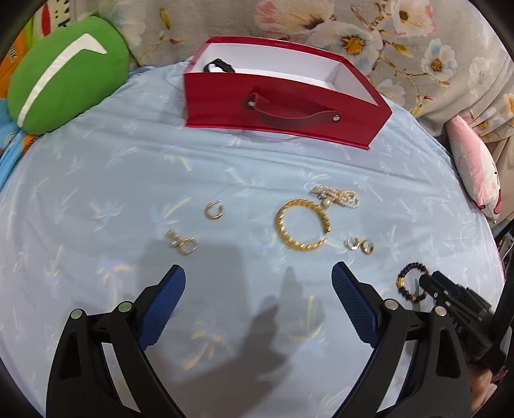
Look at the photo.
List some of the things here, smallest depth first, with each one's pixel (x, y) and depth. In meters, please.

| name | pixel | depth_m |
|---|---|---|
| gold earring | [177, 242] | 0.168 |
| gold bangle | [280, 229] | 0.191 |
| gold earring | [368, 249] | 0.196 |
| gold earring | [357, 242] | 0.197 |
| red box | [250, 83] | 0.217 |

